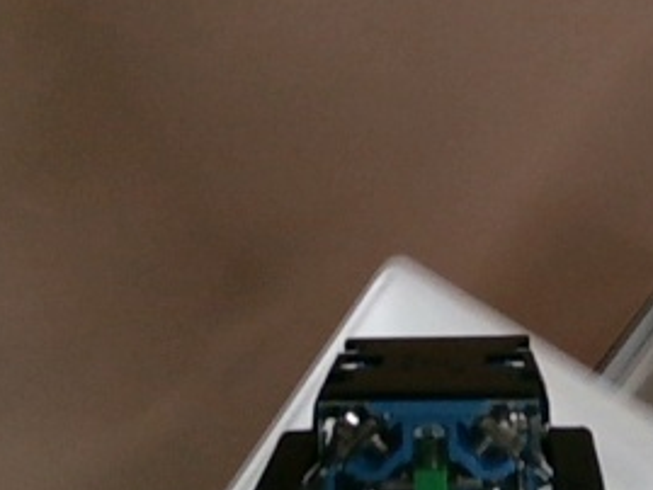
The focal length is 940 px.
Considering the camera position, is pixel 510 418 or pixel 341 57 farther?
pixel 341 57

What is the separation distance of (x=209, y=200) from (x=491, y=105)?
146 mm

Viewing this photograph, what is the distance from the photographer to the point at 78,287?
49.8 centimetres

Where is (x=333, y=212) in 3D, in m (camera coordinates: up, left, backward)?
(0.017, -0.005, -0.474)

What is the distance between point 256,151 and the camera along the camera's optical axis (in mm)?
469

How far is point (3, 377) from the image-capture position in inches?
20.32

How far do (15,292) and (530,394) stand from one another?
0.41 metres

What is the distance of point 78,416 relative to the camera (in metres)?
0.52

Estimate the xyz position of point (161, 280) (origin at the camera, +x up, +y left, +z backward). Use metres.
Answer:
(-0.016, 0.079, -0.493)

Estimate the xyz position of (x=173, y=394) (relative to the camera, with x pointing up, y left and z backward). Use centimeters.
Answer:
(-7.4, 7.5, -51.1)

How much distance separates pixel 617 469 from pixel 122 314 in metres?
0.33

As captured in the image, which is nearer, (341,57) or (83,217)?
(341,57)

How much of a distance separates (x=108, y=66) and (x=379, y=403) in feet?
1.17

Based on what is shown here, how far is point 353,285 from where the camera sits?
48.5cm

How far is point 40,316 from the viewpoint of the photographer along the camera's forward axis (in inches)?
19.87

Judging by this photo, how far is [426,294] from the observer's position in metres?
0.25

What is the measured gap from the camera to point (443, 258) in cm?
47.6

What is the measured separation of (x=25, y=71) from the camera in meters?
0.47

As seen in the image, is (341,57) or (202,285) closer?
(341,57)

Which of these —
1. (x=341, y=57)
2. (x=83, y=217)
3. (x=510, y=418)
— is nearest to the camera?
(x=510, y=418)

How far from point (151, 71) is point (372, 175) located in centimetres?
11.6

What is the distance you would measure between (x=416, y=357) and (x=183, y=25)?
33.3 cm

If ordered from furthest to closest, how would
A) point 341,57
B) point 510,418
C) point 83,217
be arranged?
point 83,217 > point 341,57 > point 510,418
